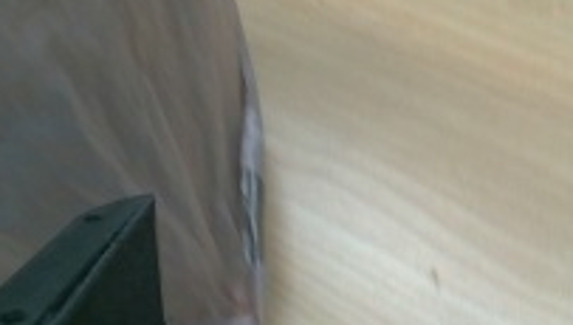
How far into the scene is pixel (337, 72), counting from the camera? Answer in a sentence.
The depth of pixel (337, 72) is 0.352m.
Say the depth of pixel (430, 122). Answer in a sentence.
From where the picture was taken, pixel (430, 122) is about 0.314m away.
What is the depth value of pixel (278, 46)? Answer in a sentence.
Relative to the camera, pixel (278, 46) sits at a depth of 0.375m.
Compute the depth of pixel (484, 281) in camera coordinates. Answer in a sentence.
The range from the camera to pixel (484, 281) is 0.248m.
